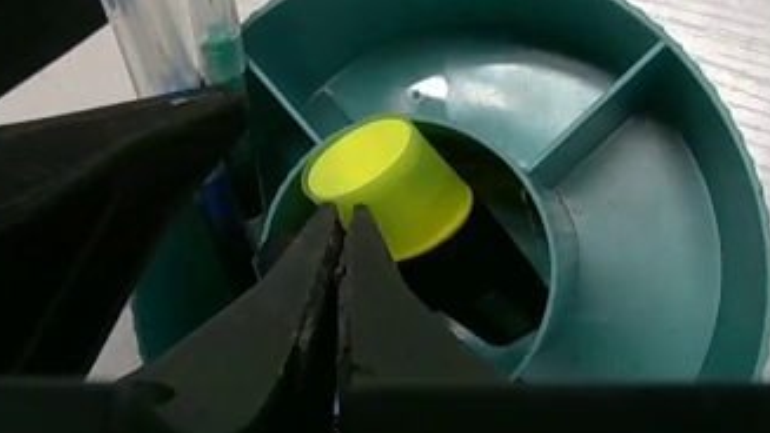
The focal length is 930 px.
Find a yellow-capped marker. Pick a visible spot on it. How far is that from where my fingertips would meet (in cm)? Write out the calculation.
Where the fingertips would meet: pixel (343, 227), depth: about 14.9 cm
Yellow-capped marker: pixel (385, 168), depth: about 18.0 cm
Forward = object depth - fingertip depth = 18.0 - 14.9 = 3.1 cm
Right of the fingertips: about 0.7 cm
Down from the fingertips: about -0.8 cm
Total distance = sqrt(forward^2 + right^2 + down^2) = sqrt(3.1^2 + 0.7^2 + (-0.8)^2) = 3.3 cm
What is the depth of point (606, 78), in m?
0.28
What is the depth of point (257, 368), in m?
0.08
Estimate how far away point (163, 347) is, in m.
0.23
